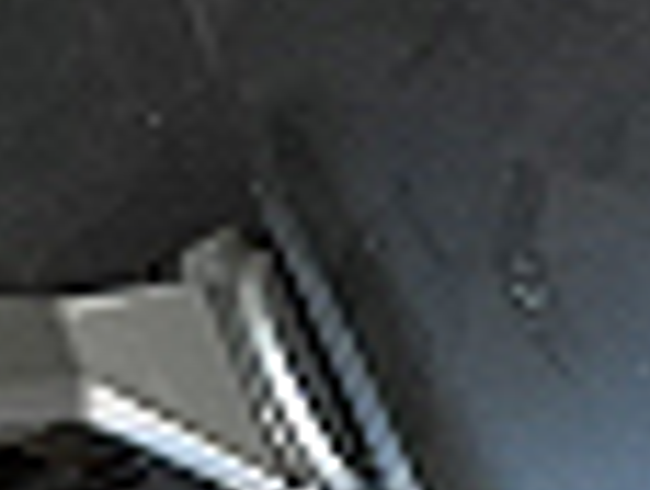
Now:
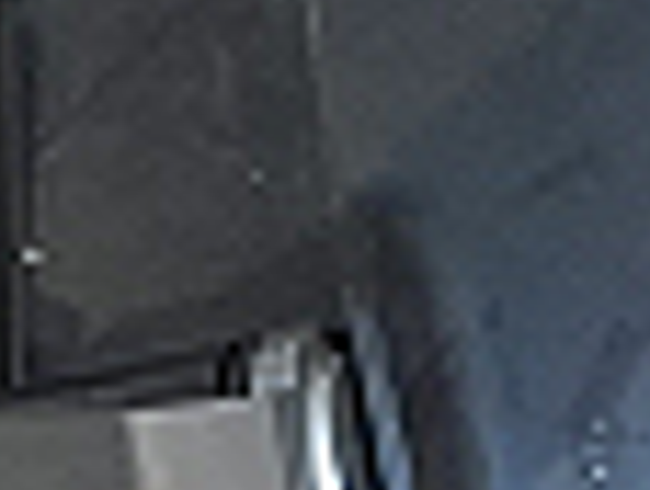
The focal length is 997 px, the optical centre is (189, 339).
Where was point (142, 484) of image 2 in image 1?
[84, 367]
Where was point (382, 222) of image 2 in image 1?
[277, 126]
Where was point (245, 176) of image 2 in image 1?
[142, 121]
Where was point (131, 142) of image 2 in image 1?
[29, 118]
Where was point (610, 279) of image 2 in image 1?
[501, 124]
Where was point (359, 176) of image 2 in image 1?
[247, 89]
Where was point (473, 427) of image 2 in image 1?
[406, 295]
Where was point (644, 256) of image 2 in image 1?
[528, 95]
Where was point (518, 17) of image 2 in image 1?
out of view
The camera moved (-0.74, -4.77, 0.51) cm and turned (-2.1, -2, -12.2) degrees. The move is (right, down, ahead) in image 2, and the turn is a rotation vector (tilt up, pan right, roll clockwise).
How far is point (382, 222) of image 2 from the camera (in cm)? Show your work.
Match in image 1: (277, 126)
Lens distortion: small
Corrected for the turn = (277, 126) rotated by (2.1, 2, 12.2) degrees = (360, 114)
Shift in y = 114 - 222 = -108 px
Pixels from centre = 114 - 339 = -225 px
Depth = (focal length * move down - pixels from centre * move ahead) / shift = (997 * (-4.77) - (-225) * 0.51) / (-108) = (-4755.69 - (-114.75)) / (-108) = -4640.94 / (-108) = 43.0 cm
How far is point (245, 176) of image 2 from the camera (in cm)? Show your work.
Match in image 1: (142, 121)
Lens distortion: small
Corrected for the turn = (142, 121) rotated by (2.1, 2, 12.2) degrees = (228, 81)
Shift in y = 81 - 176 = -95 px
Pixels from centre = 81 - 339 = -258 px
Depth = (focal length * move down - pixels from centre * move ahead) / shift = (997 * (-4.77) - (-258) * 0.51) / (-95) = (-4755.69 - (-131.58)) / (-95) = -4624.11 / (-95) = 48.7 cm
